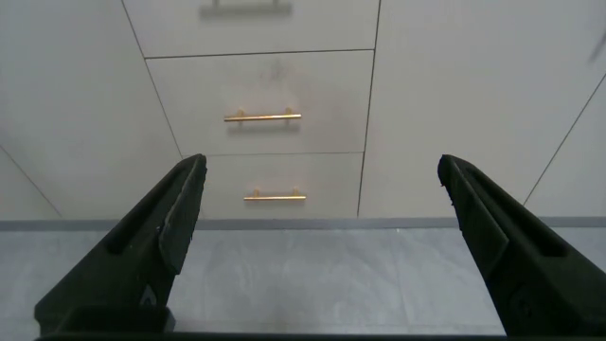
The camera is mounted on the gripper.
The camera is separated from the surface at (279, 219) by eighty-eight centimetres.
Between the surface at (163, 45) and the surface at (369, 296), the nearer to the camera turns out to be the surface at (163, 45).
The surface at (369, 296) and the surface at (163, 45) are sixty-nine centimetres apart.
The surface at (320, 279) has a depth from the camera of seventy-seven centimetres.
